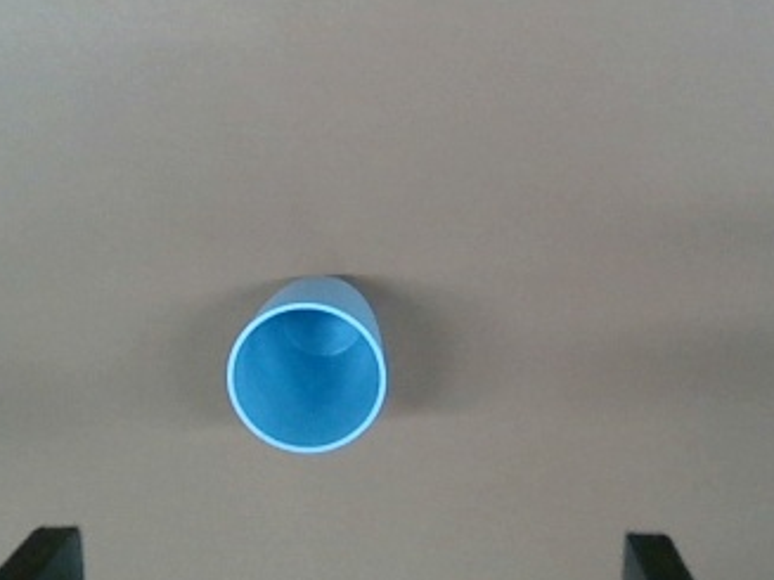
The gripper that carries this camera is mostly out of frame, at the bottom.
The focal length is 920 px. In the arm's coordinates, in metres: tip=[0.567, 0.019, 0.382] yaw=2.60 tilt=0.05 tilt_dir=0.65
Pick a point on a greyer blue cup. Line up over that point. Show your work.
Greyer blue cup: at (308, 358)
Where the gripper would land: (410, 214)
Error right in the image ~ -0.063 m
Error up in the image ~ -0.087 m
Image right, in the arm's axes = (cos(yaw), sin(yaw)) = (cos(2.60), sin(2.60)) = (-0.857, 0.516)
Image up, in the arm's axes = (-sin(yaw), cos(yaw)) = (-0.516, -0.857)
Move = error right * image right + error up * image up = -0.063 * (-0.857, 0.516) + (-0.087) * (-0.516, -0.857) = (0.099, 0.042) m
Goal = tip + move = (0.567, 0.019) + (0.099, 0.042) = (0.666, 0.061) m
Length of the move = sqrt(0.099**2 + 0.042**2) = 0.108 m
Lined up to begin with (within 0.02 m)? 0.108 >= 0.02, so no
